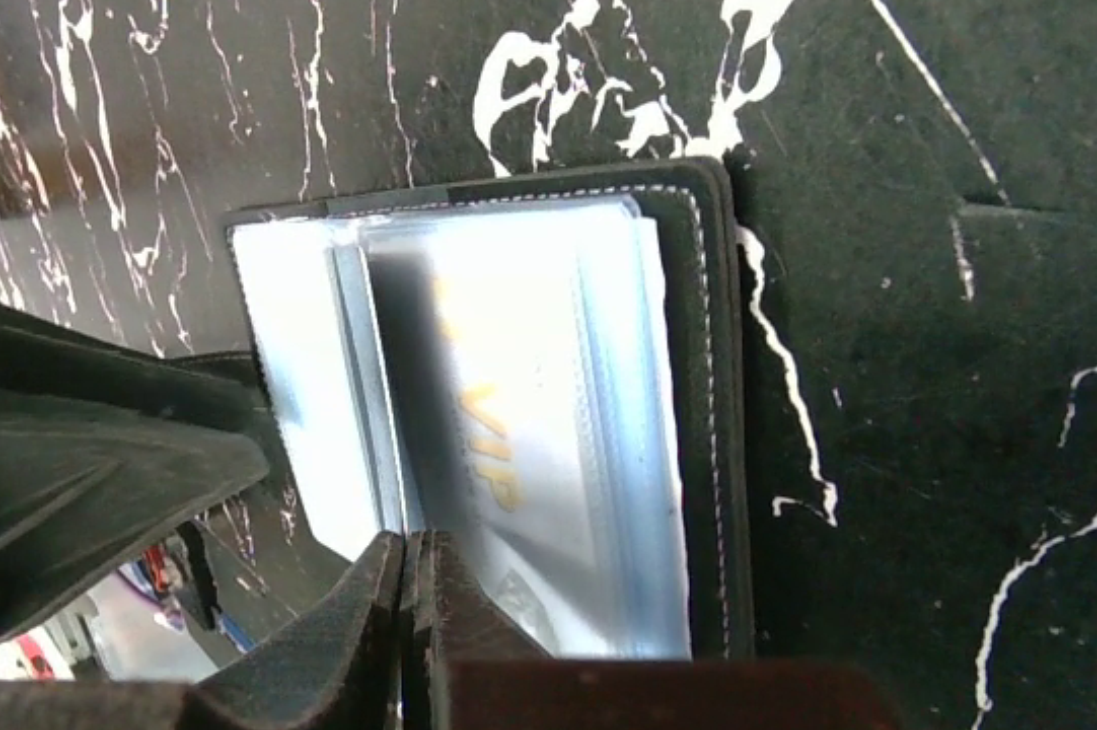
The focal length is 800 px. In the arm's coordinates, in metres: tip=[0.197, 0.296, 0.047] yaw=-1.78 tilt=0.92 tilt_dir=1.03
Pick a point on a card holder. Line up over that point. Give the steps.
Card holder: pixel (501, 357)
Spot straight below the gripper: (491, 501)
Offset right in the image ≈ 0.000 m
Offset up in the image ≈ 0.033 m
Image right, in the arm's axes = (cos(yaw), sin(yaw)) = (cos(-1.78), sin(-1.78)) = (-0.208, -0.978)
Image up, in the arm's axes = (-sin(yaw), cos(yaw)) = (0.978, -0.208)
Move = offset right * image right + offset up * image up = 0.000 * (-0.208, -0.978) + 0.033 * (0.978, -0.208) = (0.032, -0.007) m
New position = tip + move = (0.197, 0.296) + (0.032, -0.007) = (0.229, 0.289) m
Distance to move = sqrt(0.032^2 + (-0.007)^2) = 0.033 m
Lined up before moving (within 0.02 m)? 0.033 >= 0.02, so no
